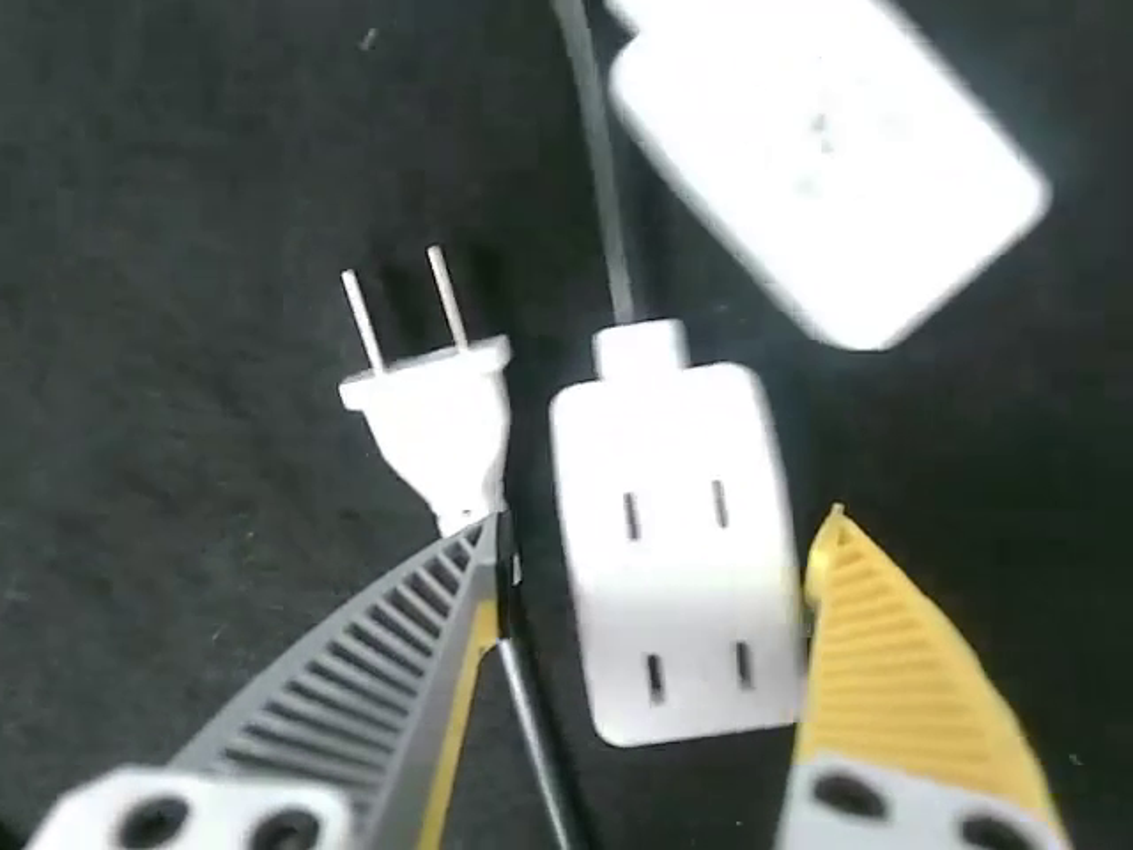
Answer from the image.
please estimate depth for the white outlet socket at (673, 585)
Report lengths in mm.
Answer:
Around 108 mm.
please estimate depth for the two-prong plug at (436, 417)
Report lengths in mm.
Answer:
Around 119 mm.
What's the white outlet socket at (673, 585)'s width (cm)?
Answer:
I'd estimate 3 cm.
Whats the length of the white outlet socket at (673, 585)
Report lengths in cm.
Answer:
It measures roughly 6 cm.
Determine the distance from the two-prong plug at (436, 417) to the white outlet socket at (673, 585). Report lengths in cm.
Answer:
Around 4 cm, point to point.
